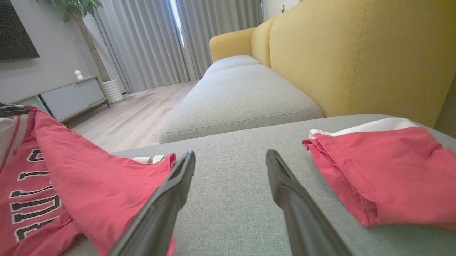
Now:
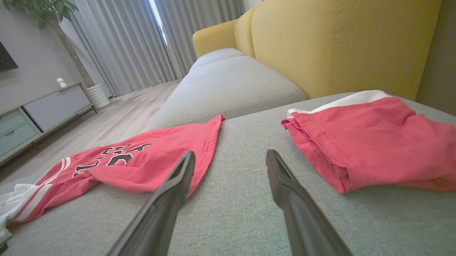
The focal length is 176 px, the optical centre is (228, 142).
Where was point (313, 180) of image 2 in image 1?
[334, 207]
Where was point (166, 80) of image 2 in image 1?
[180, 81]
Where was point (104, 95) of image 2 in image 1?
[119, 90]
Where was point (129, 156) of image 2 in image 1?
moved
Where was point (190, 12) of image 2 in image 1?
[209, 17]
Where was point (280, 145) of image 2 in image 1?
[299, 165]
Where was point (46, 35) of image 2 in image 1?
[69, 28]
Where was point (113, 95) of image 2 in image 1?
[126, 91]
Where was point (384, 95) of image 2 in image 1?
[411, 124]
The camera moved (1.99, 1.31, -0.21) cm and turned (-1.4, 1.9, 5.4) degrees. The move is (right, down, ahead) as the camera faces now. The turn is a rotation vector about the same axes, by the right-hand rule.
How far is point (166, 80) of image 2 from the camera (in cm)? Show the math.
In image 1: (180, 81)
Lens distortion: small
Corrected for the turn = (180, 81) rotated by (1.4, -1.9, -5.4) degrees = (167, 81)
Shift in x = 167 - 166 = 1 px, too small to triangulate
Estimated depth: about 349.9 cm
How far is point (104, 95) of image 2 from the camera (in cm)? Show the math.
In image 1: (119, 90)
Lens distortion: small
Corrected for the turn = (119, 90) rotated by (1.4, -1.9, -5.4) degrees = (105, 95)
Shift in x = 105 - 104 = 1 px, too small to triangulate
Estimated depth: about 290.4 cm
